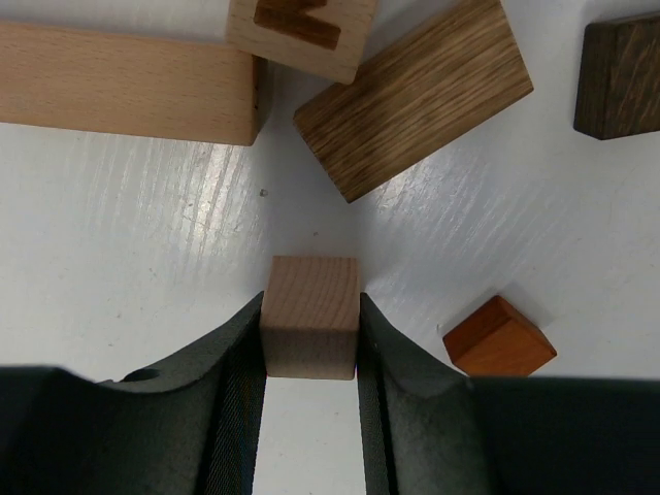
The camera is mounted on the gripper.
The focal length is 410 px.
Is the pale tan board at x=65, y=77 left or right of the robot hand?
left
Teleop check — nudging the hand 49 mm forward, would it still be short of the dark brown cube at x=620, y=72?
No
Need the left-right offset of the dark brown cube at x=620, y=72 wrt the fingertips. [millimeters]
right by 83
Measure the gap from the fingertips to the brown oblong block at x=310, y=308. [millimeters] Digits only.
24
